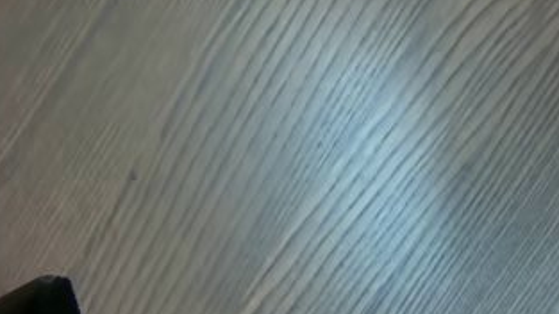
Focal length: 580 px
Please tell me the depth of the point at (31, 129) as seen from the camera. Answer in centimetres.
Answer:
45.9
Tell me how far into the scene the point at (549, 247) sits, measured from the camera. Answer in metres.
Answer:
0.349
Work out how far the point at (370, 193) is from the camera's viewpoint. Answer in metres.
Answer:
0.381
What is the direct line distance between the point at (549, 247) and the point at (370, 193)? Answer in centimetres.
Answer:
11.6
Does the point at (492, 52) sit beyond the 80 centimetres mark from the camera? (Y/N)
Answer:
N.
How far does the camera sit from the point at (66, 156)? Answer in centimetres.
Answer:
45.1
